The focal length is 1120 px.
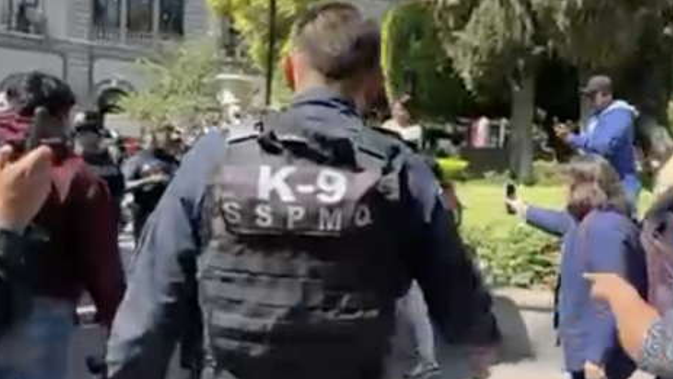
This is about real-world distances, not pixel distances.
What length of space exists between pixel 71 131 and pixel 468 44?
15.2 meters

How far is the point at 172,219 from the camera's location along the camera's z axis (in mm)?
2707

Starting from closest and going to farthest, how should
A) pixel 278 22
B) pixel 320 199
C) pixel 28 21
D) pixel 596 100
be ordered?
1. pixel 320 199
2. pixel 596 100
3. pixel 278 22
4. pixel 28 21

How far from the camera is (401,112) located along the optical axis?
838 cm

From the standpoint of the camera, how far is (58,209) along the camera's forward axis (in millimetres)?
3957

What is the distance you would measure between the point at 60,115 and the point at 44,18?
4878 cm

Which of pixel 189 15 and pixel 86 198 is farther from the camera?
pixel 189 15

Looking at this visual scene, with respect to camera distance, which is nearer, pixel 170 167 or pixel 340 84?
pixel 340 84

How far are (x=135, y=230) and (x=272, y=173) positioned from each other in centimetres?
858

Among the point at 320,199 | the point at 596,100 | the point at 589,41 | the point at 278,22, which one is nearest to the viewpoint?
the point at 320,199

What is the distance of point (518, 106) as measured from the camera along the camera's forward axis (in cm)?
2010

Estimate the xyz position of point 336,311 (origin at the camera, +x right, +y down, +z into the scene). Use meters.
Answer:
(0.00, 0.28, 2.57)

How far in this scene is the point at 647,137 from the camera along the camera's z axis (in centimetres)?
1811

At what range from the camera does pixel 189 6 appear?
54973 millimetres

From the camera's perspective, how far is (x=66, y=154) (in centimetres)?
400

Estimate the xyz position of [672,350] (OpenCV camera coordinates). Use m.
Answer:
(0.83, 0.40, 2.72)

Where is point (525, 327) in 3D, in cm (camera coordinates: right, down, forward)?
(136, 100, 801)

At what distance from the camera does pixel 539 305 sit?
8236 mm

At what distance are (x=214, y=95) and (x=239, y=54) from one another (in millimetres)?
8107

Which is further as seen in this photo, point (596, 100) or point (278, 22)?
point (278, 22)

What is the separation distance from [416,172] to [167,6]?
53.2 metres

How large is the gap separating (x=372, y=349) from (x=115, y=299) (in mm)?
1657

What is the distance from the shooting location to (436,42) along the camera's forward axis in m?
23.0
